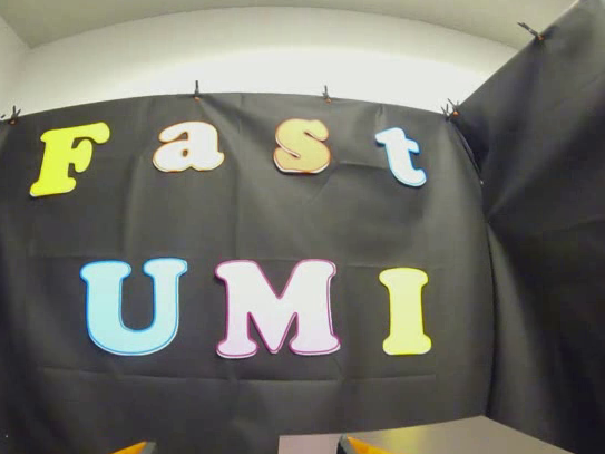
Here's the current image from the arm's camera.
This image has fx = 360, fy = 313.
Pixel column 332, row 339 is less than 43 centimeters from camera, true? Return JSON.
Answer:
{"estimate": false}
What's the distance between pixel column 332, row 339 and pixel column 269, row 102 (cm)? Return JSON.
Answer:
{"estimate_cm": 99.2}
Determine whether pixel column 269, row 102 is positioned farther from the camera than pixel column 59, row 201. Return JSON.
Answer:
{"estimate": true}
Could you estimate how far pixel column 373, row 380 is from the camera (cm)? Return JSON.
Answer:
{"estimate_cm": 96.2}
